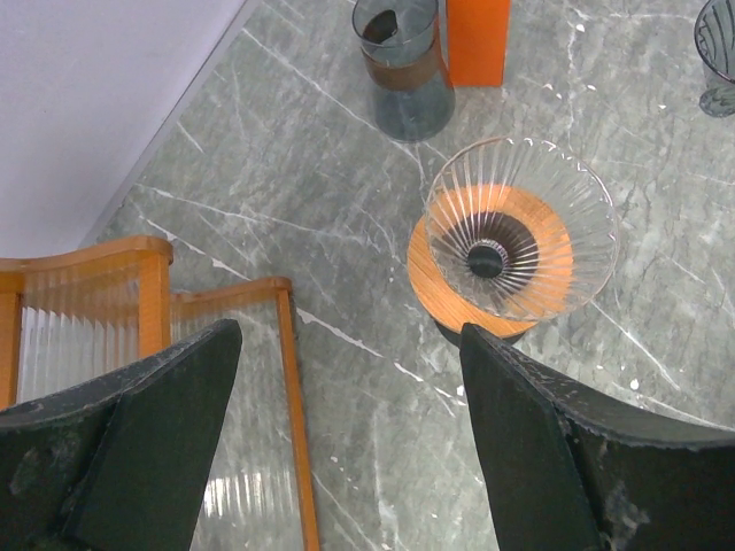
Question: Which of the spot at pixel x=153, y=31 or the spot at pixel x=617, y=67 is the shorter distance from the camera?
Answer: the spot at pixel x=617, y=67

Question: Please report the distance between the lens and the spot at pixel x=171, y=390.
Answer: approx. 10.3 centimetres

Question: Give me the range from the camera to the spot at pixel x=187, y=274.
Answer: approx. 49.3 centimetres

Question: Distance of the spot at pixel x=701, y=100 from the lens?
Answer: approx. 42.1 centimetres

